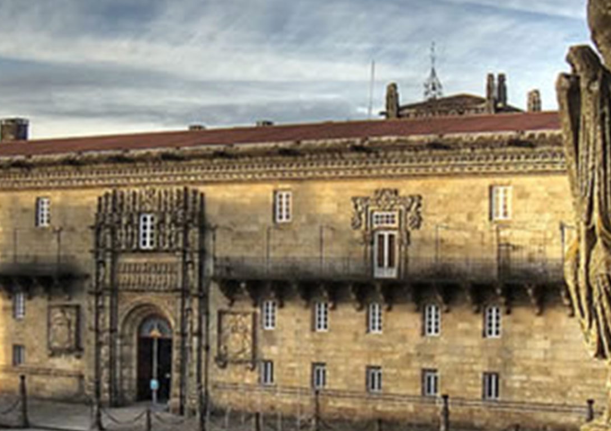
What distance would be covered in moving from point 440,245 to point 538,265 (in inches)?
112

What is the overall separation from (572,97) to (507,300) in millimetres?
25972

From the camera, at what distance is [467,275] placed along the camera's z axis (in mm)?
31099

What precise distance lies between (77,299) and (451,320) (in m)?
12.8

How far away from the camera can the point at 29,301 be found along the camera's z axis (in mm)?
37885

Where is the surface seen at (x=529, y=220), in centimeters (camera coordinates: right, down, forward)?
(600, 13, 3058)

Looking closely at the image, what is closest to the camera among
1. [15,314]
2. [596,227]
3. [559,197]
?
[596,227]

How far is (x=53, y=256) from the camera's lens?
37161mm

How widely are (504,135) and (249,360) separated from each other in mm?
10256

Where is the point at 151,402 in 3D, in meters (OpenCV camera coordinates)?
(-4.97, 6.03, 36.20)

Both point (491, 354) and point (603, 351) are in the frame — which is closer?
point (603, 351)

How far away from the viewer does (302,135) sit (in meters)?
35.3

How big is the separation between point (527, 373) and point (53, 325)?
1589cm

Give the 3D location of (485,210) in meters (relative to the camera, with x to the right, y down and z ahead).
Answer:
(4.92, -0.13, 31.13)

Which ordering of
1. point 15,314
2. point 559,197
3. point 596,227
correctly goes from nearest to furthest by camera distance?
point 596,227 < point 559,197 < point 15,314

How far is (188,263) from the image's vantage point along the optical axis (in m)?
35.1

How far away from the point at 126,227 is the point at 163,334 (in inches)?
142

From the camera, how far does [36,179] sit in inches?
1480

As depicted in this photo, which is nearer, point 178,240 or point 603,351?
point 603,351

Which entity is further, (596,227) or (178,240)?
(178,240)

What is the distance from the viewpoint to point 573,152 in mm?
5271

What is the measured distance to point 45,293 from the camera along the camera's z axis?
123 feet

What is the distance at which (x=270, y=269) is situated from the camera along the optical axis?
3376 cm
